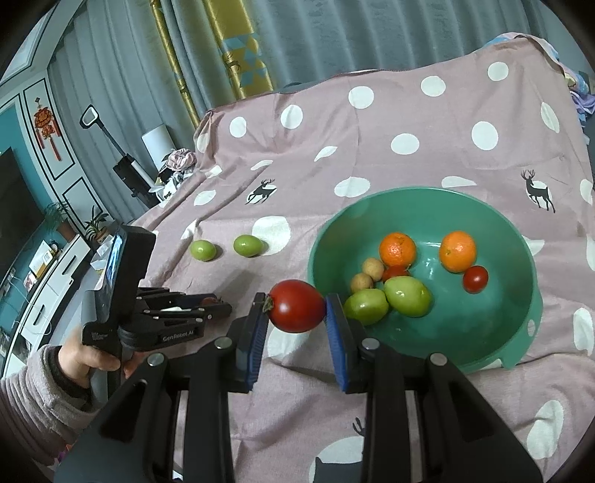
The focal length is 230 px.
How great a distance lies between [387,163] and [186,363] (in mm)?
479

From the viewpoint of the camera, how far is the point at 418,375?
0.204ft

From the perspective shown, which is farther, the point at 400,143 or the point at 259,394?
the point at 400,143

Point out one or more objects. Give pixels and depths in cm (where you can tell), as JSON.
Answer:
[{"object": "green bowl", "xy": [520, 334]}, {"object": "bigger tomato", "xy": [296, 305], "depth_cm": 10.5}]

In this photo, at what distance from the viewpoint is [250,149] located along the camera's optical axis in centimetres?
66.9

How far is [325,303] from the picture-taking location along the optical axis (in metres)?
0.116

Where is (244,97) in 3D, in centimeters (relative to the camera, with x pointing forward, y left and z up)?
(90.9, 26.0, 69.6)

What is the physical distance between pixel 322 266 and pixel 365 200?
0.092m

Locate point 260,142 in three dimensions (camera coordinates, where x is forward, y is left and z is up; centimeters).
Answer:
(64.4, 11.9, 30.9)

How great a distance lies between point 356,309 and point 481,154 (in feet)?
1.479

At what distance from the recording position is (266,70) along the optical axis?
33.96 inches

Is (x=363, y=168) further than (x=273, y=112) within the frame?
No

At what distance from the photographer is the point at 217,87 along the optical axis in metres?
0.908

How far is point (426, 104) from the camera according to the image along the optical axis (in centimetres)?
41.4

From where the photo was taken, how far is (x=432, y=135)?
1.368 ft

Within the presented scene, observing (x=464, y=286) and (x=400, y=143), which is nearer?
(x=464, y=286)

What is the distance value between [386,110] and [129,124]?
65.88 inches

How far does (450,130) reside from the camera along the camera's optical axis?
39.0 cm
